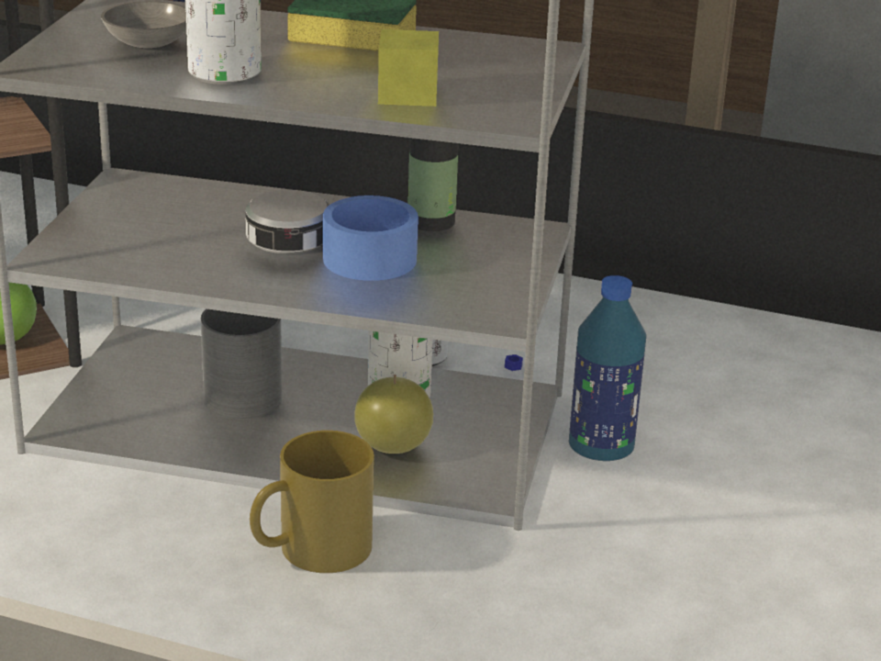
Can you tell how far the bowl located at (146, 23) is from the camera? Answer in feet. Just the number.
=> 5.3
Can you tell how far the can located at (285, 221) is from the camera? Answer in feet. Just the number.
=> 5.3
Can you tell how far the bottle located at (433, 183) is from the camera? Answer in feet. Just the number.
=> 5.5
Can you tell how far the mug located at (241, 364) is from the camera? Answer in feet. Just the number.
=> 5.6
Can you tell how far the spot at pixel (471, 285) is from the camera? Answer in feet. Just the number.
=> 5.2
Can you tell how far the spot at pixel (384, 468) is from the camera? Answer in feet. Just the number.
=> 5.4
